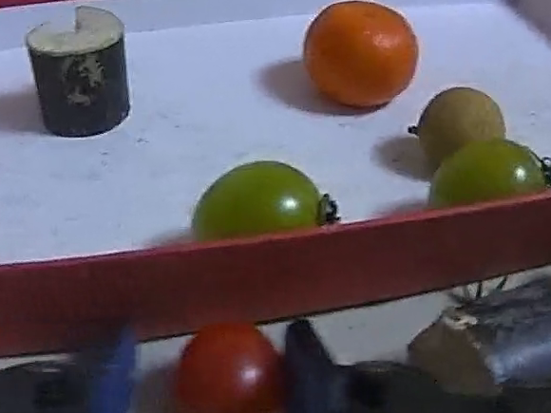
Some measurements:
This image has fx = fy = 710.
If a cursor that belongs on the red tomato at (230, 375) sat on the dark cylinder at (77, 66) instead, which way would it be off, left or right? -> left
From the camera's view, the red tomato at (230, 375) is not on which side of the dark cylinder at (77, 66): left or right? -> left
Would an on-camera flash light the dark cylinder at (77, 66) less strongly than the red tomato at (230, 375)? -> yes
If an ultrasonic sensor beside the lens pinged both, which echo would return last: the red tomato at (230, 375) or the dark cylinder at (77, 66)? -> the dark cylinder
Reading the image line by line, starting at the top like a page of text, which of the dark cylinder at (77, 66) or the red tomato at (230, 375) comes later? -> the red tomato
